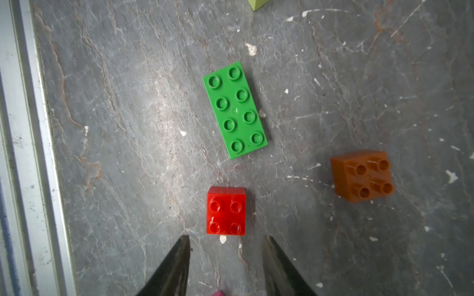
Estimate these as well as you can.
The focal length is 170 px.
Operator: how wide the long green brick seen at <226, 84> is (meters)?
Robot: 0.031 m.
